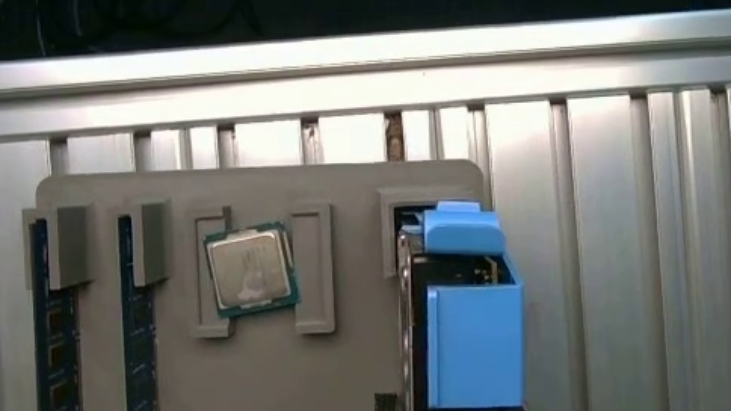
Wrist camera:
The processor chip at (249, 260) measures 3.7 cm across.
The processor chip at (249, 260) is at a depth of 26.6 cm.
